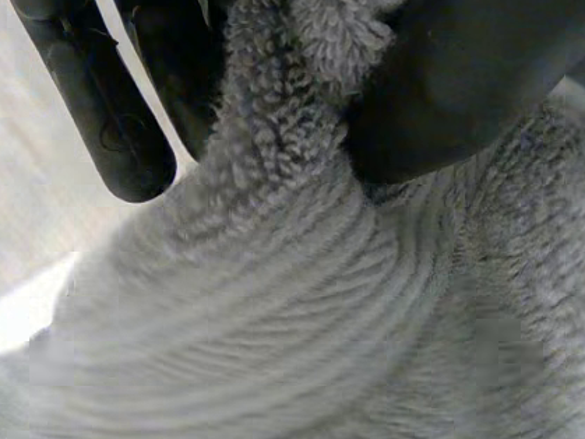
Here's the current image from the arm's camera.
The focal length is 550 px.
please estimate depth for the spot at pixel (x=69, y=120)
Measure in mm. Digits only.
567
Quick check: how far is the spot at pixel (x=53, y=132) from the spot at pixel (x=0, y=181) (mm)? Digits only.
70
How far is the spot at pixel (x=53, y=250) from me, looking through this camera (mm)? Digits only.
571
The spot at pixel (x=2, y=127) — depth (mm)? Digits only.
532
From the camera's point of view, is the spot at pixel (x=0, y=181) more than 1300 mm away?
No.
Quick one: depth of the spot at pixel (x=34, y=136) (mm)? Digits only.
550
